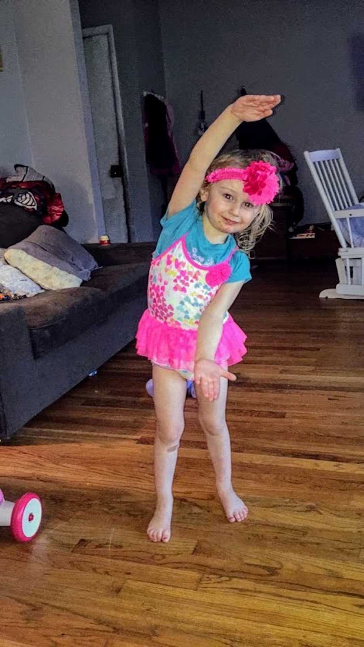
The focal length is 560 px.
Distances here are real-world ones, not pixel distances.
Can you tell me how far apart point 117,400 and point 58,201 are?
1.43 meters

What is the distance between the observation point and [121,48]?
5.18 m

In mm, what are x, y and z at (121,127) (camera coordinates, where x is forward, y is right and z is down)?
(5254, -566, -1829)

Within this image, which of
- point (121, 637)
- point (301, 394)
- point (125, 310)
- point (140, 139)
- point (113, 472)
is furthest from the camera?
point (140, 139)

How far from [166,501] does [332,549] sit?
17.8 inches

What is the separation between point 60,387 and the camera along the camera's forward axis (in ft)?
7.91

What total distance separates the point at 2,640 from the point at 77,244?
2.31 meters

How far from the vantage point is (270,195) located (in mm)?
1251

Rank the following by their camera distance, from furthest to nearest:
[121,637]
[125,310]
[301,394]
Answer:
[125,310] → [301,394] → [121,637]

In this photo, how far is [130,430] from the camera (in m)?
2.21

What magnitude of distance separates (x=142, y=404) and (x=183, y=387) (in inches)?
40.3

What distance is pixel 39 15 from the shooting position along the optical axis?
12.4ft

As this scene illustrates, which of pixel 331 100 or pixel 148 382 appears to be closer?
pixel 148 382

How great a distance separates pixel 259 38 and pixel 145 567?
558 centimetres

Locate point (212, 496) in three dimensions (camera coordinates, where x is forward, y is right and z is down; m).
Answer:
(1.72, 0.10, 0.53)

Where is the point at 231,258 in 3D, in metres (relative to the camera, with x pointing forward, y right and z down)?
(1.37, 0.12, -0.16)

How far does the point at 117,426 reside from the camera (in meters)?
2.26

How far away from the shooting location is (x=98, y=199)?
13.5 ft

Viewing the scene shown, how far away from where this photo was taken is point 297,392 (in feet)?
8.05

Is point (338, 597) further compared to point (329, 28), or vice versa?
point (329, 28)

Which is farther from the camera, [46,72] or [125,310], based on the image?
[46,72]

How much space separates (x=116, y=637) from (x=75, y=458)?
2.83 ft

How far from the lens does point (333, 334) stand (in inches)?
127
